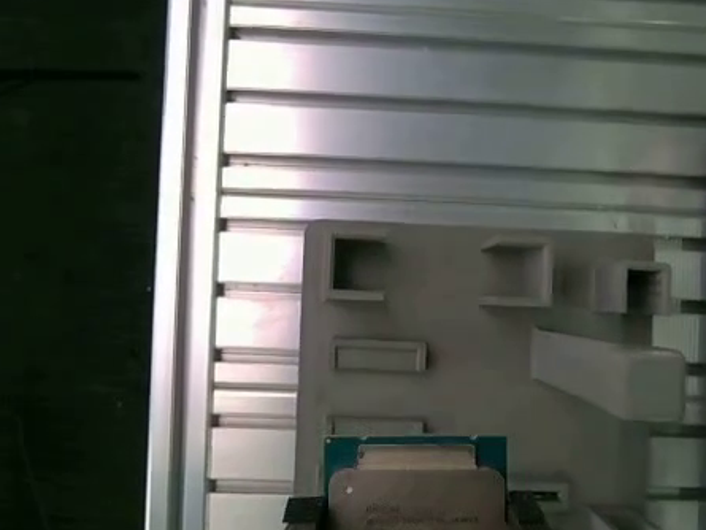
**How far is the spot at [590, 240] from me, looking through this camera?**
15.2 inches

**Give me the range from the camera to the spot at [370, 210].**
15.5 inches

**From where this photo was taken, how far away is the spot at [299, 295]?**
15.3 inches

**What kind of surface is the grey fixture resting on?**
A grooved, shiny metal surface

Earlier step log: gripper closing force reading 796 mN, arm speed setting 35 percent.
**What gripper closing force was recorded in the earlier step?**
The recorded gripper closing force was 796 mN.

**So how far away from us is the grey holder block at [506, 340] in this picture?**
15.1 inches

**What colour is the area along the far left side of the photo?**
The area along the far left is very dark, almost black.

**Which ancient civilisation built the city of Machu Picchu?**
The Inca

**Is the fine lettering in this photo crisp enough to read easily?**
No, the image is soft and grainy, so the fine lettering is hard to read.

